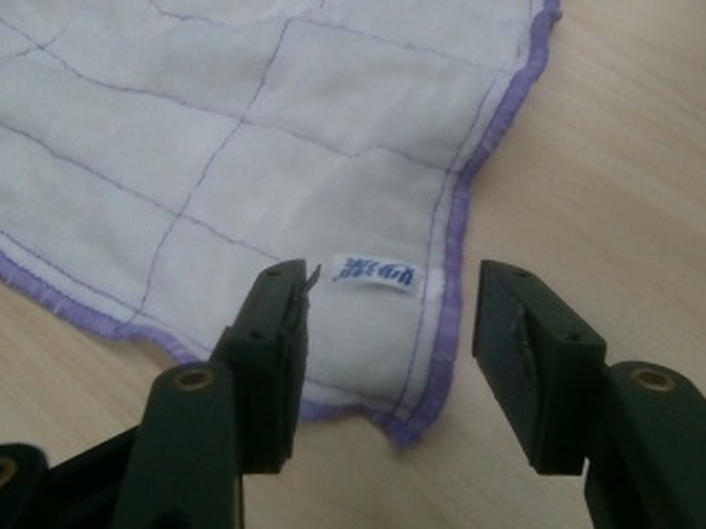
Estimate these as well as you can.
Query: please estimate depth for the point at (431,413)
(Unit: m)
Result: 0.138 meters
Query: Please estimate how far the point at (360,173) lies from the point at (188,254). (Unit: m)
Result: 0.064 meters
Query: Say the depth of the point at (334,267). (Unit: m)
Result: 0.155 meters
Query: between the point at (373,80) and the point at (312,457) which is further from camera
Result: the point at (373,80)
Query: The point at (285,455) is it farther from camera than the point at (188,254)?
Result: no
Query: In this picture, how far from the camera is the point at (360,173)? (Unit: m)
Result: 0.165 meters
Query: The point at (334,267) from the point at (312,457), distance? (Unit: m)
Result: 0.057 meters
